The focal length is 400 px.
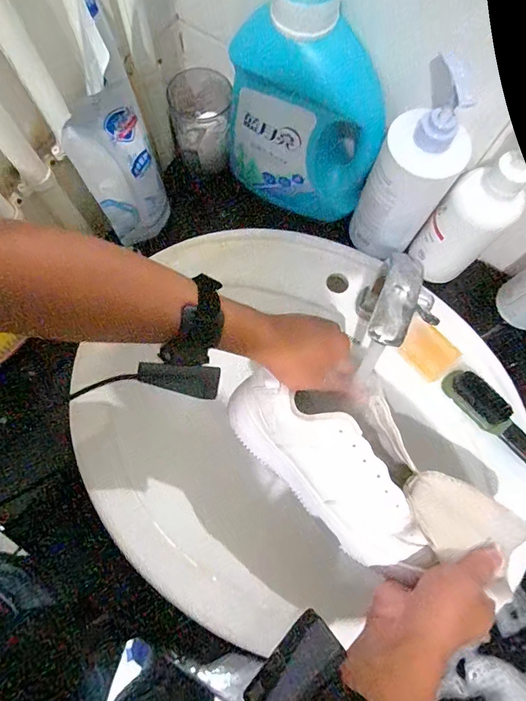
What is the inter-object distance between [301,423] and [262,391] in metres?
0.056

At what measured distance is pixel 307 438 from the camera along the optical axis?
367mm

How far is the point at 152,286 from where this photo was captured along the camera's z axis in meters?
0.307

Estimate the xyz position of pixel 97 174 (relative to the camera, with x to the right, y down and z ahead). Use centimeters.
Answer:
(-16.8, -17.8, 41.0)

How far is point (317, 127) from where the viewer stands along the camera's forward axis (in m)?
0.411

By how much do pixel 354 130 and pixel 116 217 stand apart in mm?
277

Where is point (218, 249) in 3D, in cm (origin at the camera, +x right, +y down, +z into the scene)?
(-5.7, -12.8, 51.3)

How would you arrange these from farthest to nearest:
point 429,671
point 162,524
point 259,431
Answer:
1. point 162,524
2. point 259,431
3. point 429,671

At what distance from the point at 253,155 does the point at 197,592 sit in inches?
19.48

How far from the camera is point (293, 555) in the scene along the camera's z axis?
51.1 centimetres

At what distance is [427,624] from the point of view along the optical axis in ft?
0.970

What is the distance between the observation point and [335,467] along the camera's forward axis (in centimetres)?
36.1

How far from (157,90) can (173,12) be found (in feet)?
0.294

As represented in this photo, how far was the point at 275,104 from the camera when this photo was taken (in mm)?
411

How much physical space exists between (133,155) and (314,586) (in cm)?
53.0

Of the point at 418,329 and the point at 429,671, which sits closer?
the point at 429,671

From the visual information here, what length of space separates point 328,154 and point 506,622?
21.05 inches

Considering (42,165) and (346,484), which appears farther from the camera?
(42,165)

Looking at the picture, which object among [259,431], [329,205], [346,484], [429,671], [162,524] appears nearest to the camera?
[429,671]

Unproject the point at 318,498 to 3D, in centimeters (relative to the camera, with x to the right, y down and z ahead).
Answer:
(5.2, 13.8, 37.7)

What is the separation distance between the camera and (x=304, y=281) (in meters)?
0.513

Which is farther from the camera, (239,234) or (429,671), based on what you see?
(239,234)

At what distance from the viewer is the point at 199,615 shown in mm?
405
